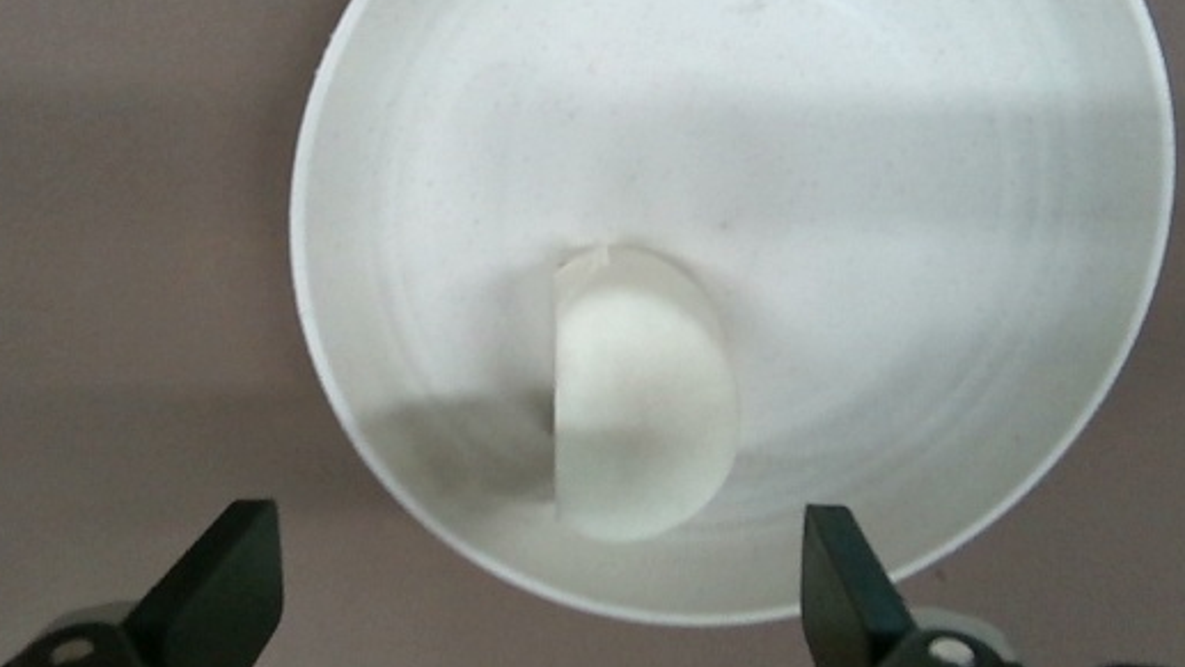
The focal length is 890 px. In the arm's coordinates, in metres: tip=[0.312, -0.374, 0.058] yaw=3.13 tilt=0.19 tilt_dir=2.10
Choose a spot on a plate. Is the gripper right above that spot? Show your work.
Plate: at (888, 72)
Where the gripper would land: (530, 401)
Gap right in the image ≈ 0.086 m
Gap up in the image ≈ 0.081 m
Image right, in the arm's axes = (cos(yaw), sin(yaw)) = (cos(3.13), sin(3.13)) = (-1.000, 0.012)
Image up, in the arm's axes = (-sin(yaw), cos(yaw)) = (-0.012, -1.000)
Move = gap right × image right + gap up × image up = 0.086 × (-1.000, 0.012) + 0.081 × (-0.012, -1.000) = (-0.087, -0.080) m
Goal = tip + move = (0.312, -0.374) + (-0.087, -0.080) = (0.225, -0.454) m
Distance to move = √((-0.087)² + (-0.080)²) = 0.118 m
Lined up (within 0.02 m)? 0.118 ≥ 0.02, so no
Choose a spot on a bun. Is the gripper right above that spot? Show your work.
Bun: at (642, 418)
Where the gripper would land: (530, 401)
Gap right in the image ≈ 0.024 m
Gap up in the image ≈ 0.011 m
Image right, in the arm's axes = (cos(yaw), sin(yaw)) = (cos(3.13), sin(3.13)) = (-1.000, 0.012)
Image up, in the arm's axes = (-sin(yaw), cos(yaw)) = (-0.012, -1.000)
Move = gap right × image right + gap up × image up = 0.024 × (-1.000, 0.012) + 0.011 × (-0.012, -1.000) = (-0.024, -0.011) m
Goal = tip + move = (0.312, -0.374) + (-0.024, -0.011) = (0.288, -0.385) m
Distance to move = √((-0.024)² + (-0.011)²) = 0.026 m
Lined up (within 0.02 m)? 0.026 ≥ 0.02, so no
